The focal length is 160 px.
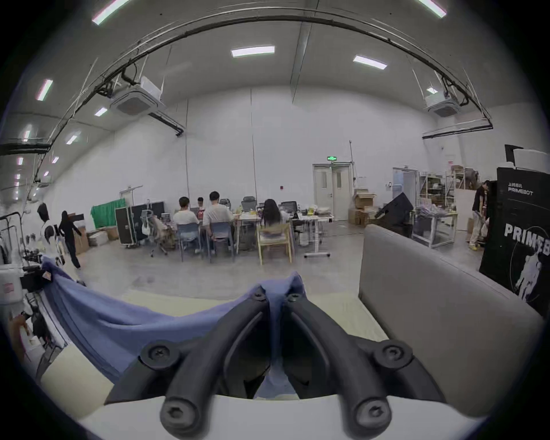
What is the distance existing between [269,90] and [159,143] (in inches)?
191.49

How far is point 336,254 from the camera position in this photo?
3031mm

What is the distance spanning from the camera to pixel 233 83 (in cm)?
450.2

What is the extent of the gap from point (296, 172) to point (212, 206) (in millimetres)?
3626

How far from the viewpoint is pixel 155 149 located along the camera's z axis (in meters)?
5.155

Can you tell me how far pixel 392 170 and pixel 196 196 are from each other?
7.969m

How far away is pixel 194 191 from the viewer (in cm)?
554.7

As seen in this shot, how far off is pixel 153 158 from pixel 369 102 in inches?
368.71

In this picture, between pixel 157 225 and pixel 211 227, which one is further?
pixel 157 225

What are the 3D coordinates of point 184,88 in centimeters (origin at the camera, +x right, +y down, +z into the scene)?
(-332.4, -481.0, 403.8)

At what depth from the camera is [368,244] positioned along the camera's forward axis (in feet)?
2.949

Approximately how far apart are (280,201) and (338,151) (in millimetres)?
2881

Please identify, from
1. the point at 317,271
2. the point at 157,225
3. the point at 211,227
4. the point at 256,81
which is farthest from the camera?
the point at 256,81

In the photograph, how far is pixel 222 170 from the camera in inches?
214.69

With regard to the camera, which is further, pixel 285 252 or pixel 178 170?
pixel 178 170

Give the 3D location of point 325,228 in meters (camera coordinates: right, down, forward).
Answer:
(1.642, 0.262, 5.144)

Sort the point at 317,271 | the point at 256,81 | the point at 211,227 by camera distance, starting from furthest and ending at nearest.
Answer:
the point at 256,81, the point at 211,227, the point at 317,271

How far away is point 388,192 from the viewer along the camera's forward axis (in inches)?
224.04

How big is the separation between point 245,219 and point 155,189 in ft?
16.397

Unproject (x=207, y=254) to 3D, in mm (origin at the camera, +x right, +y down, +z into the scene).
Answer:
(-1524, 767, 3416)

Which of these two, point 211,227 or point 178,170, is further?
point 178,170

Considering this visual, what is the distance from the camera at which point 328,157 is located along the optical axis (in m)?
5.468

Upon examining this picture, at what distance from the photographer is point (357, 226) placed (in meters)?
5.017
